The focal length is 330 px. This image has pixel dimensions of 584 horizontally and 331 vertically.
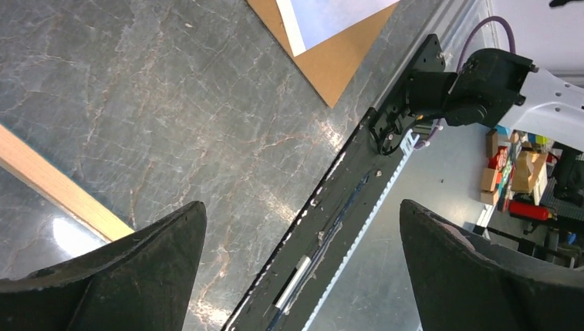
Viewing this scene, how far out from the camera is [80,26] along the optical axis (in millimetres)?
228

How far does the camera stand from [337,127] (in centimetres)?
41.0

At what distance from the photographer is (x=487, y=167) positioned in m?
0.755

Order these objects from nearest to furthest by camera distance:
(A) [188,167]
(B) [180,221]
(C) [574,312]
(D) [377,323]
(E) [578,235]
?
1. (C) [574,312]
2. (B) [180,221]
3. (A) [188,167]
4. (D) [377,323]
5. (E) [578,235]

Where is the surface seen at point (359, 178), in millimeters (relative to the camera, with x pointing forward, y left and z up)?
(456, -92, -18)

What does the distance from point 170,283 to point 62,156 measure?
0.587 ft

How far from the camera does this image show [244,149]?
1.083 ft

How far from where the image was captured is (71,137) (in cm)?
23.7

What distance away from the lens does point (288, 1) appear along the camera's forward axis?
323 millimetres

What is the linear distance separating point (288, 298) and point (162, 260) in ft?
1.105

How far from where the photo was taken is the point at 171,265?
111 mm

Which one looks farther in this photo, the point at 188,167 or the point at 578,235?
the point at 578,235

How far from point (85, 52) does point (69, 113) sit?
44 mm

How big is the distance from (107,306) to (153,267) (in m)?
0.022

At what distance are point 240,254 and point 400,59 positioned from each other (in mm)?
342

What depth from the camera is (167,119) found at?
0.908 ft

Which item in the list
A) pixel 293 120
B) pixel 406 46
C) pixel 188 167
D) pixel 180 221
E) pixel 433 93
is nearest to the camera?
pixel 180 221

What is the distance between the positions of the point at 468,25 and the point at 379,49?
0.853ft

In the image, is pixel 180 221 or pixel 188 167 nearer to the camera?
pixel 180 221

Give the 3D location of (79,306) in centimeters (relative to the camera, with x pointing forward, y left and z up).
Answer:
(6.7, 4.2, -2.8)

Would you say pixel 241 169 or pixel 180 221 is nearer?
pixel 180 221

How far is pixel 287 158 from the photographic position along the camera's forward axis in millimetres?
368

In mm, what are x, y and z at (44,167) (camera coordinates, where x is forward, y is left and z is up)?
(221, 160, -1)
